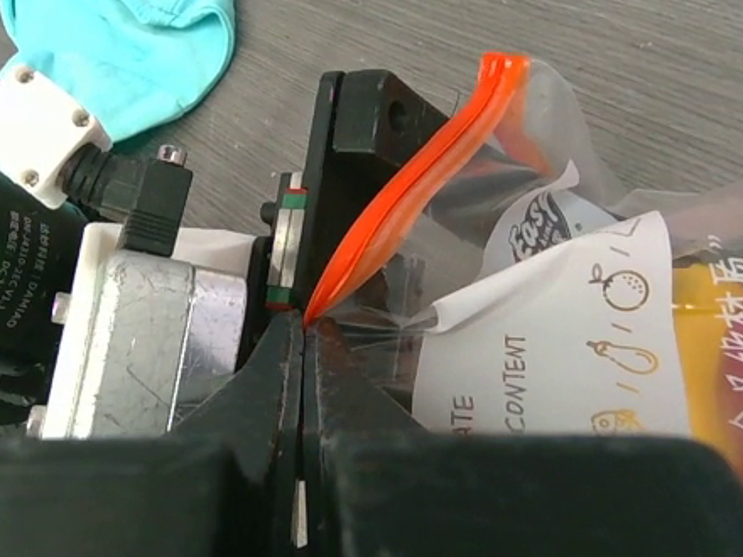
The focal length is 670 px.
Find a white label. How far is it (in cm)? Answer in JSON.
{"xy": [556, 343], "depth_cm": 14.2}
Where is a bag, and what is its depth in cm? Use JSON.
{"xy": [509, 292], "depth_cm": 14.7}
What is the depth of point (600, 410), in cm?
13.4
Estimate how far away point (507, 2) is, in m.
0.328
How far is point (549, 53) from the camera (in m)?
0.309
